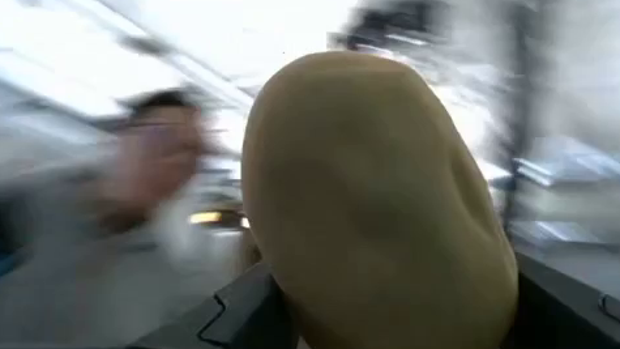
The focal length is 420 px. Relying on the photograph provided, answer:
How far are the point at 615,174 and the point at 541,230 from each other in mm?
548

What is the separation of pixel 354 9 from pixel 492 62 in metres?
0.738

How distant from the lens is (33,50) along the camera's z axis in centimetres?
245.8

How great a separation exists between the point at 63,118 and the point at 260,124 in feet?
9.867

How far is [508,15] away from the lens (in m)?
1.879

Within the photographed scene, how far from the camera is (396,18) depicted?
200.5cm

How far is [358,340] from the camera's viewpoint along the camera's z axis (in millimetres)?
78

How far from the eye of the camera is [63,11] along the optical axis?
2361 mm

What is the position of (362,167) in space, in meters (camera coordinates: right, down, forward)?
(0.010, -0.001, 0.075)

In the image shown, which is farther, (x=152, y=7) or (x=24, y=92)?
(x=24, y=92)

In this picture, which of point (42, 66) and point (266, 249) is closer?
point (266, 249)

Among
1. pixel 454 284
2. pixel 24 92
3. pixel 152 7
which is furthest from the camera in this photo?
pixel 24 92

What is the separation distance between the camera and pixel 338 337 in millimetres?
79

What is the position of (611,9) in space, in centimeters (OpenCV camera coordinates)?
(145.8, -79.7, 191.1)

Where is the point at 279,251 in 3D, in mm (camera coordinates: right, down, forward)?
(-6, 15, 82)

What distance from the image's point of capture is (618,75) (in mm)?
2076

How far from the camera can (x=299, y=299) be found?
3.20 inches

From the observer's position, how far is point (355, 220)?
0.076 m

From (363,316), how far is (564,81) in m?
2.672

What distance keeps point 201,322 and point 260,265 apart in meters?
0.025

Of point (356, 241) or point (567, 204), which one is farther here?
point (567, 204)

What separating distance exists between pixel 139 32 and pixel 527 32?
2044mm

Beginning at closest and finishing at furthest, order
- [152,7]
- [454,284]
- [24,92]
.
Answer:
[454,284] → [152,7] → [24,92]
